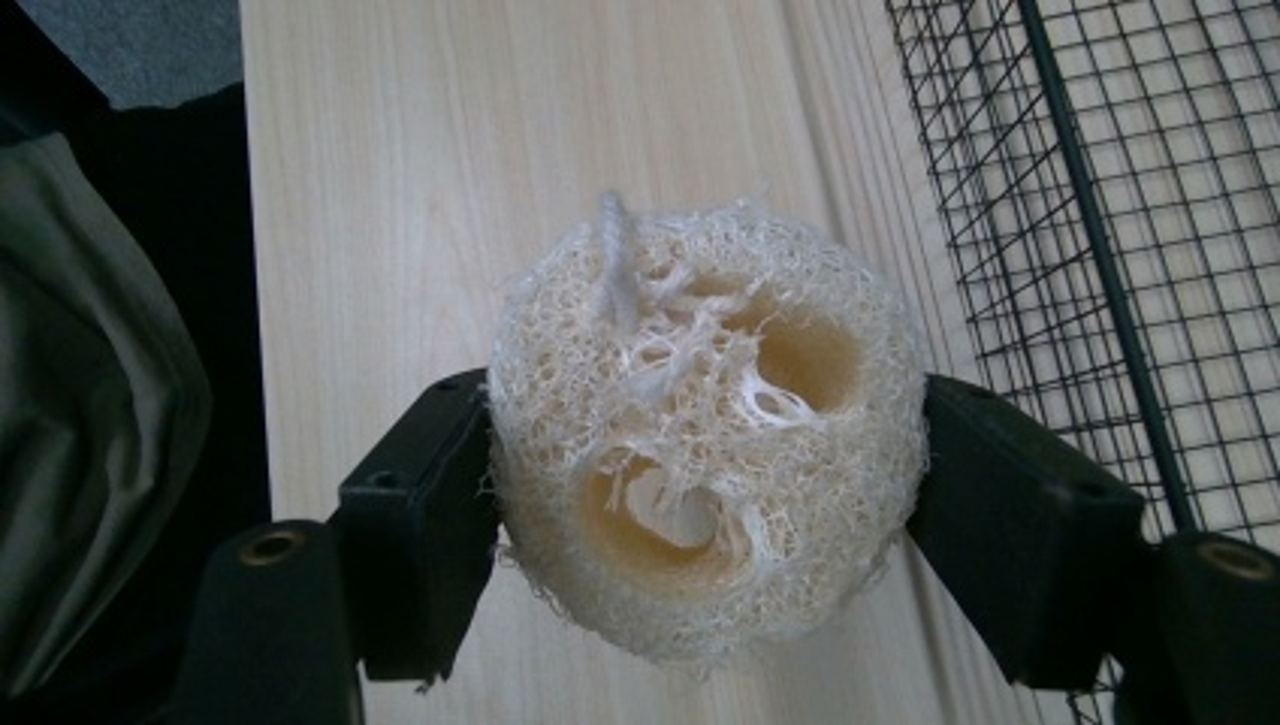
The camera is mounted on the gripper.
From the image, the width of the pale loofah sponge at column 707, row 379 is estimated at 51 mm.
